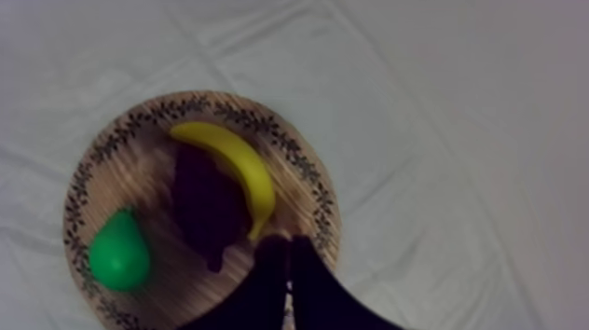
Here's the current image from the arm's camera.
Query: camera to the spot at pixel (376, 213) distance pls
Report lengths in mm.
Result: 431
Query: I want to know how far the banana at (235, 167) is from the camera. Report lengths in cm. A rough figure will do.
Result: 36
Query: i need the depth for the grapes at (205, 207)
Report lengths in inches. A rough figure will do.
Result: 13
